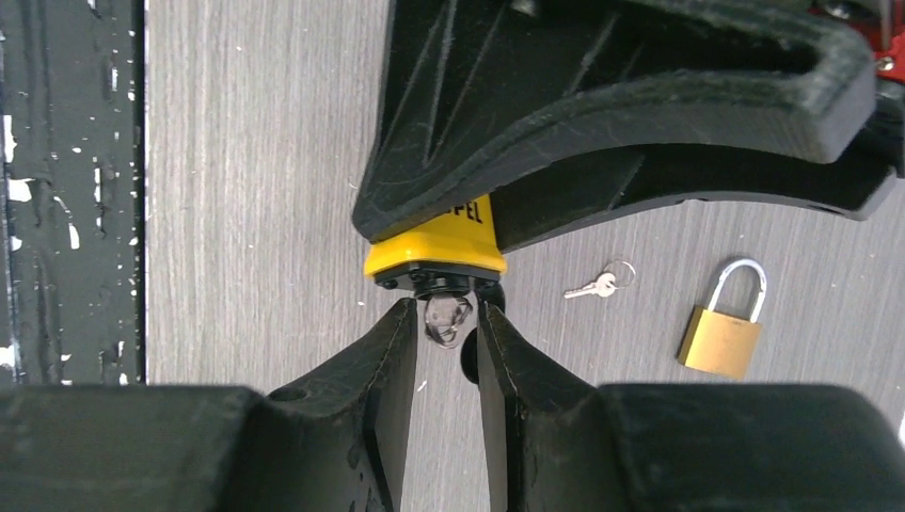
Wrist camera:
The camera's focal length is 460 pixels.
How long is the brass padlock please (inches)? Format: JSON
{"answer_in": 3.9}

